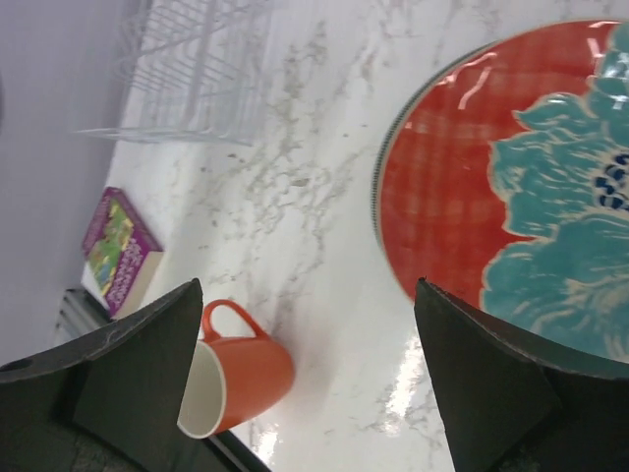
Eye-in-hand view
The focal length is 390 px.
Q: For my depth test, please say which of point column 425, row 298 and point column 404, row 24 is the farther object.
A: Point column 404, row 24
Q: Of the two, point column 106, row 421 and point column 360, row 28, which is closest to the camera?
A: Point column 106, row 421
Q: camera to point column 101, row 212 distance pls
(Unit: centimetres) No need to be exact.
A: 66 cm
